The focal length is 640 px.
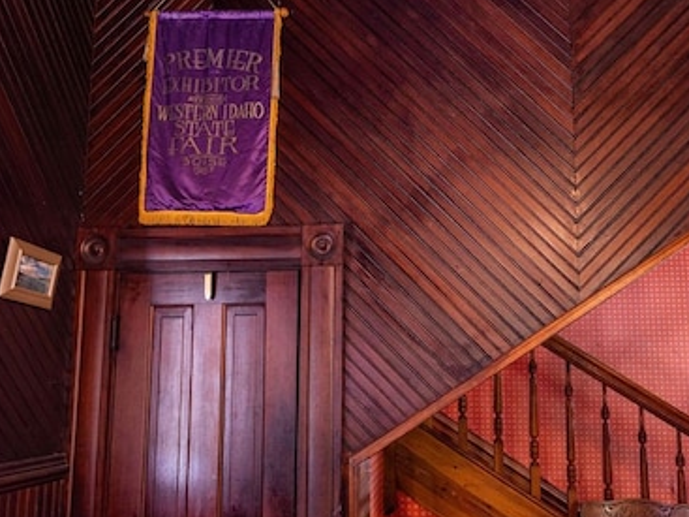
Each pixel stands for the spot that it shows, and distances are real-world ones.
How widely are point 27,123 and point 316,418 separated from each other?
4.69ft

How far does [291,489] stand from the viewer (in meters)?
2.35

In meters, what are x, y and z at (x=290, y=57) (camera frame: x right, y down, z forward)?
(-0.21, -0.80, 2.68)

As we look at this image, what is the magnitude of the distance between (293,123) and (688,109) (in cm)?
150

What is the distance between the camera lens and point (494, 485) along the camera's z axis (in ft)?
10.9

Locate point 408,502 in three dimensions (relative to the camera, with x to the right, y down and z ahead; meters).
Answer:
(0.38, 1.44, 3.67)

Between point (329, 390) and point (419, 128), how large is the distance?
1057mm

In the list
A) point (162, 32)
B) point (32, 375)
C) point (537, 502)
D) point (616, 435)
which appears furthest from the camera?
point (616, 435)

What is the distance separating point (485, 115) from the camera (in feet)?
8.10

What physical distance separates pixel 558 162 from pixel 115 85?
1.81 metres

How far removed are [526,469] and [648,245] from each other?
1.92m

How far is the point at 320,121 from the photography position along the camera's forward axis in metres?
2.59

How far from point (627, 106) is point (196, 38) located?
1721 mm

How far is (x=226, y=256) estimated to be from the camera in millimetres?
2540

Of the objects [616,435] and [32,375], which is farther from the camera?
[616,435]

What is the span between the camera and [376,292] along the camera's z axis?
242 centimetres

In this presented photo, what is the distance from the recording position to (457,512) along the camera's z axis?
3389 millimetres

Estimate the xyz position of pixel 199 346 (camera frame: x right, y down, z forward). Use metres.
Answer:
(-0.54, 0.34, 2.52)

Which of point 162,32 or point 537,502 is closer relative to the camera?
point 162,32

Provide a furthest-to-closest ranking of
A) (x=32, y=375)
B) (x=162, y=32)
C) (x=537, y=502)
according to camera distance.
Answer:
1. (x=537, y=502)
2. (x=162, y=32)
3. (x=32, y=375)

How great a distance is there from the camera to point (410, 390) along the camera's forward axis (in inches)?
92.2

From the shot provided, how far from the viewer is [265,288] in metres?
2.51
